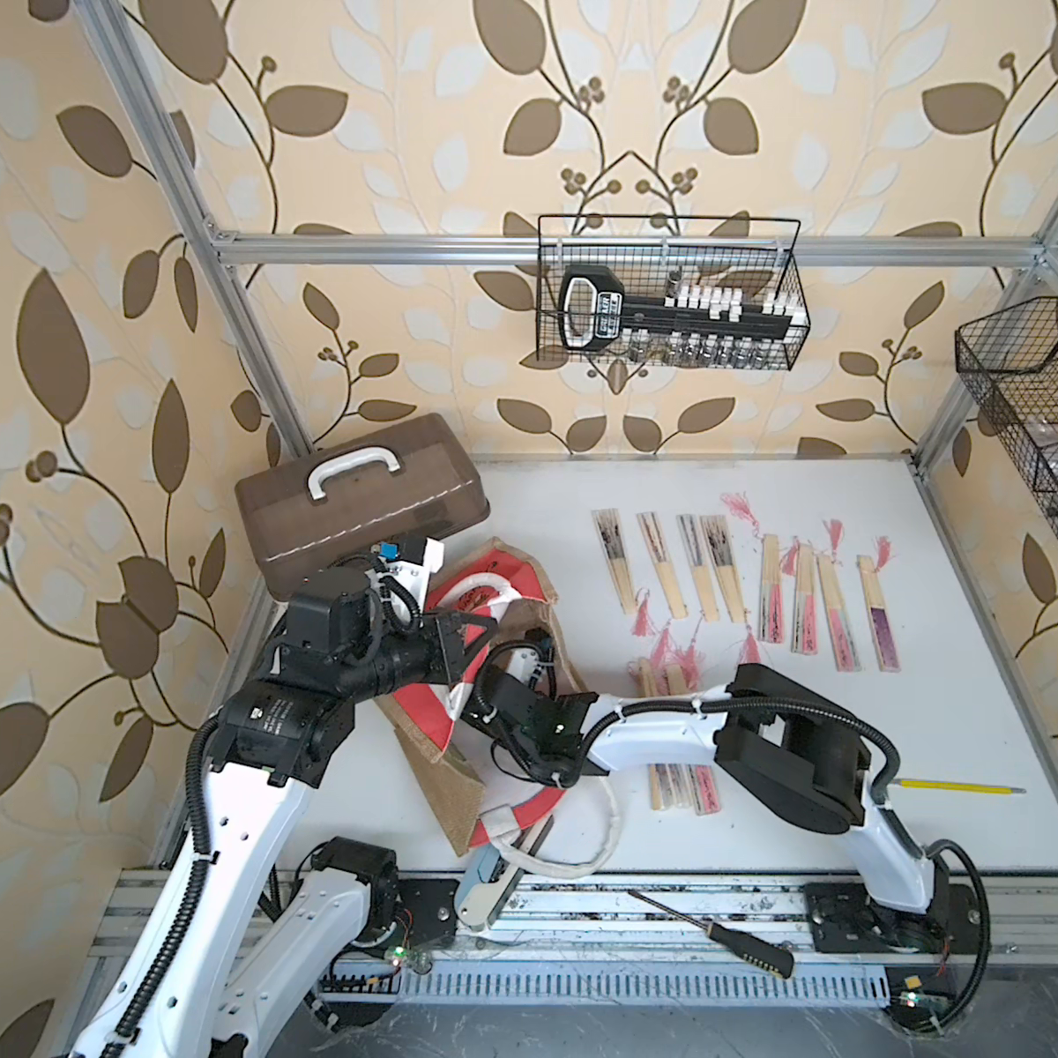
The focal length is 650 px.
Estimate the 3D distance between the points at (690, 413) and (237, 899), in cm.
97.8
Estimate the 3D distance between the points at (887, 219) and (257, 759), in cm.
99.6
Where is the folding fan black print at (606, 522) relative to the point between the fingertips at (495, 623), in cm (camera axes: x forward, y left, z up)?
42.5, -13.9, 11.0
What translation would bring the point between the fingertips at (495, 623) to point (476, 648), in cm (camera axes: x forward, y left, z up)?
-3.1, 1.5, -2.1
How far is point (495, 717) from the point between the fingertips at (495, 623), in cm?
9.6
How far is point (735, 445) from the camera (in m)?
1.239
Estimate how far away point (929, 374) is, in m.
1.105
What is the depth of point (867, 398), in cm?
115.2
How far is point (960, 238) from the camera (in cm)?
92.5
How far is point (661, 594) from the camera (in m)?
1.031
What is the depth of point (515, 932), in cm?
74.6
